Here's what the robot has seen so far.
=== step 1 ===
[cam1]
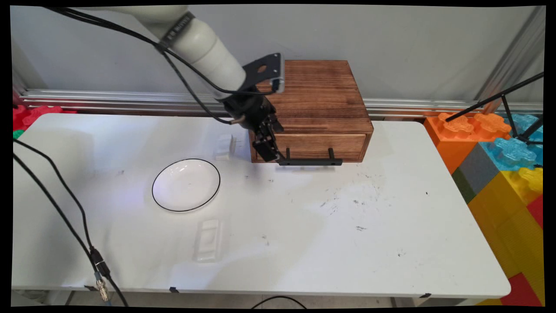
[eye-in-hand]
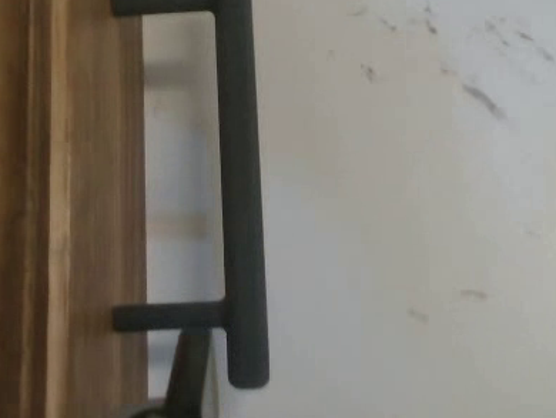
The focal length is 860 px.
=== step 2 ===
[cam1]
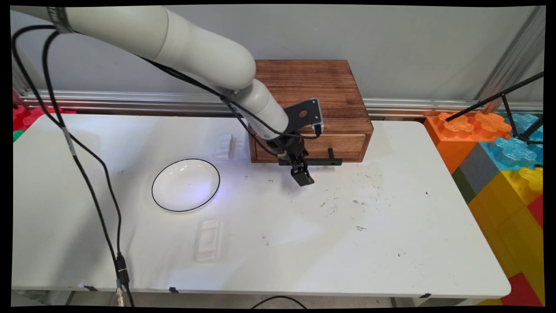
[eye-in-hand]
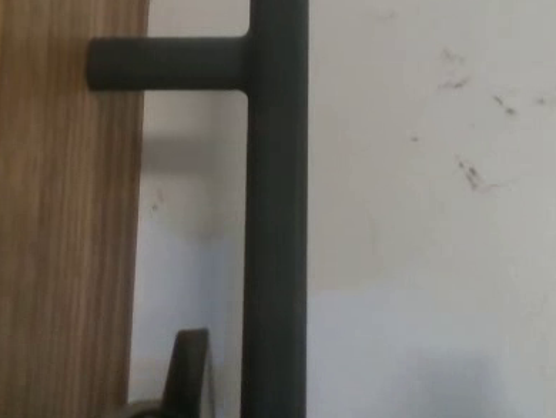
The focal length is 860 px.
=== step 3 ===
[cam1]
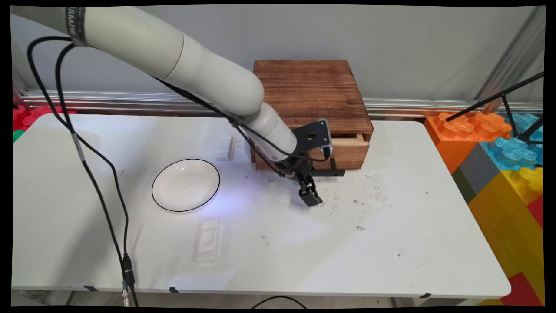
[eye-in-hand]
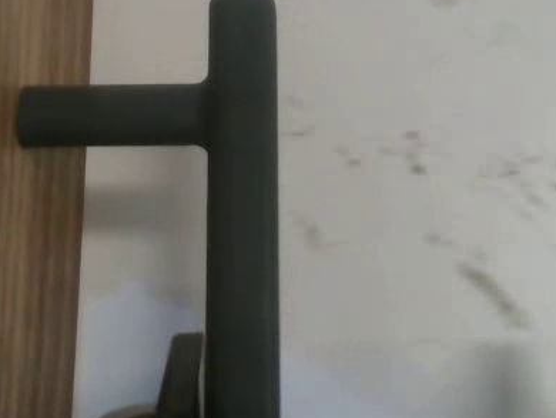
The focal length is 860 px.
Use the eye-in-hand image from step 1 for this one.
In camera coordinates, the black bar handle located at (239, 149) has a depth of 31.5cm.
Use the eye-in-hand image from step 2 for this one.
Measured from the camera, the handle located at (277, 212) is 19.8cm away.
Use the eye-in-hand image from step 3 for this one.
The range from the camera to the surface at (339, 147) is 24.7cm.
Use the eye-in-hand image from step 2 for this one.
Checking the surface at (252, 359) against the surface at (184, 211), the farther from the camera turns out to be the surface at (184, 211).
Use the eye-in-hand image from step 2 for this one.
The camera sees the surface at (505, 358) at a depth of 25.5cm.
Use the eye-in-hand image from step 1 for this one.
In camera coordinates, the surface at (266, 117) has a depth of 39.1cm.
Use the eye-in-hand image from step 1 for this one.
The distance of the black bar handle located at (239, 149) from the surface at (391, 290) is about 10.0cm.
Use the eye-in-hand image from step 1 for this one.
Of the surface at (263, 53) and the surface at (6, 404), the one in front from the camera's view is the surface at (6, 404).
